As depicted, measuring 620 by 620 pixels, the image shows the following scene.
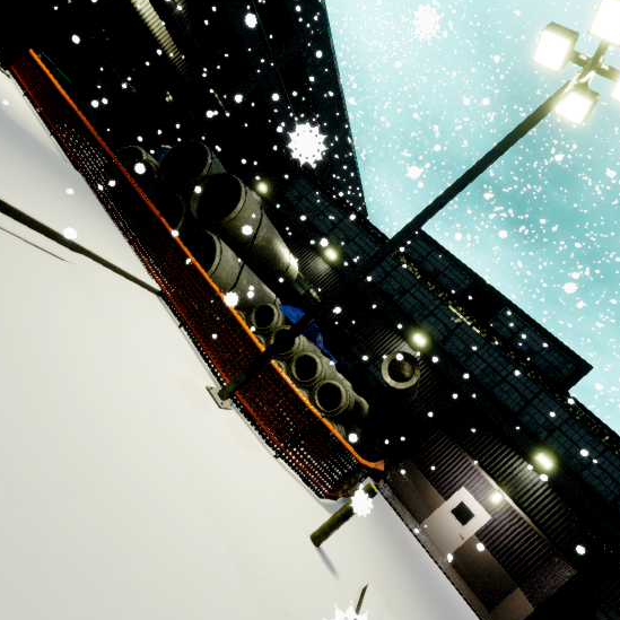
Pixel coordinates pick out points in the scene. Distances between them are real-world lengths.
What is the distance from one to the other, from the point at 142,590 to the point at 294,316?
30.3ft

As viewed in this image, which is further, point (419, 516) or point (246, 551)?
point (419, 516)

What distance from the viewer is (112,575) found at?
2756 mm

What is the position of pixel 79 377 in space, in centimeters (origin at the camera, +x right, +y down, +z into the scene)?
(-268, 79, 421)

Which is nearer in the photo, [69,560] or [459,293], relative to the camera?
[69,560]

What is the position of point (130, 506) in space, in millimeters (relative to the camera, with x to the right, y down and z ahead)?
(-1705, 1872, 3402)

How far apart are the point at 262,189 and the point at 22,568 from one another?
1981 cm

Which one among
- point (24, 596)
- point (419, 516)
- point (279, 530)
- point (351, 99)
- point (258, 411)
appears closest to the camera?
point (24, 596)

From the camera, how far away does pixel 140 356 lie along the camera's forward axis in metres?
5.67

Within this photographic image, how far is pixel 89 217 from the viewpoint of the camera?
836cm

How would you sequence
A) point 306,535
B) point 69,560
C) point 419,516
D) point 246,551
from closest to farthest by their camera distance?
1. point 69,560
2. point 246,551
3. point 306,535
4. point 419,516

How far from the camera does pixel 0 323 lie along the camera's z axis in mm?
3810

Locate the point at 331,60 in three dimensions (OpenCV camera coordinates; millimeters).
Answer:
(1442, -16515, 24355)

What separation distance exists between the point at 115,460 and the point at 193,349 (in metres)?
4.39

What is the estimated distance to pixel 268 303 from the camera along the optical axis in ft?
38.0

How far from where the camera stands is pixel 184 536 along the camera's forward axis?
12.1ft

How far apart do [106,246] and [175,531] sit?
247 inches

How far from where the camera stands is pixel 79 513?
2.92 metres

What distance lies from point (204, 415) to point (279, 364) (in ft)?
15.7

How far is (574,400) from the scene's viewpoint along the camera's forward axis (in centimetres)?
1321

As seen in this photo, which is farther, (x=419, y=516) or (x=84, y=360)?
(x=419, y=516)

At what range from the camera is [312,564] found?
5196mm

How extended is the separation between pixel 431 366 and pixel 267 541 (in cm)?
1186
